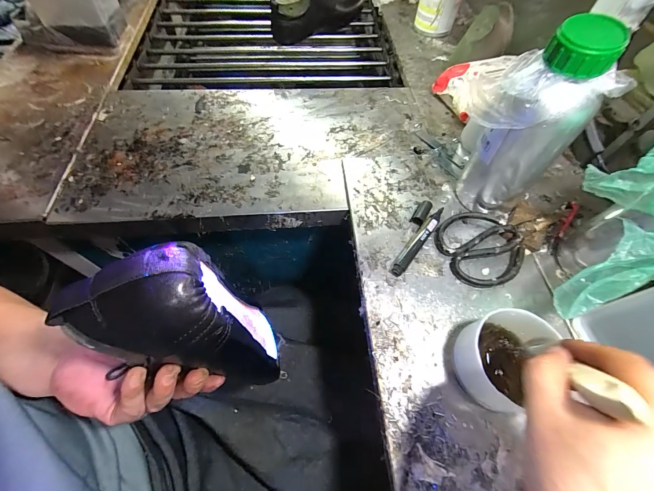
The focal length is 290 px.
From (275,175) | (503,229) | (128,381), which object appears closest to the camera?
(128,381)

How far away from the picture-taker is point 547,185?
45.3 centimetres

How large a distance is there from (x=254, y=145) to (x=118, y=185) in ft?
0.705

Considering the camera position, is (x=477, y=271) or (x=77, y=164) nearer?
(x=477, y=271)

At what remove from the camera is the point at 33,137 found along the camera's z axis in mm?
478

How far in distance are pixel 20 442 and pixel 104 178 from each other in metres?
0.348

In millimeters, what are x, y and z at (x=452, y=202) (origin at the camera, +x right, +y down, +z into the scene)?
(187, -65, 431)

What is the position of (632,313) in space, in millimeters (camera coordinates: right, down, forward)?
(304, 68, 288)

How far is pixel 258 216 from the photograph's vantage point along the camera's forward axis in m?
0.422

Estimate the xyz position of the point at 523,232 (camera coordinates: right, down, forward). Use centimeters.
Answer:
(26.3, -1.8, 38.7)

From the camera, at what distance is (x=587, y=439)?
140mm

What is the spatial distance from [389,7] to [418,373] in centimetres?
88.0

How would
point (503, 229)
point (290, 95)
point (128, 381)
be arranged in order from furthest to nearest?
point (290, 95)
point (503, 229)
point (128, 381)

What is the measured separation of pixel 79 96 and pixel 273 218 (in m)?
0.468

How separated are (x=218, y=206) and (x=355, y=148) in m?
0.241

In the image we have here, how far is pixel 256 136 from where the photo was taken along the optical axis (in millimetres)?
497

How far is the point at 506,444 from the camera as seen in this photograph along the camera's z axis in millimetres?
286

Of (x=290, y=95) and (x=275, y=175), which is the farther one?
(x=290, y=95)

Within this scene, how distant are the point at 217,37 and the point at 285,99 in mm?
454

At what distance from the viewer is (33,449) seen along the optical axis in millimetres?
238

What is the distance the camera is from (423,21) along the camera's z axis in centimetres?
68.1

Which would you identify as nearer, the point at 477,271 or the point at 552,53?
the point at 552,53

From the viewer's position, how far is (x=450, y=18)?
2.149ft
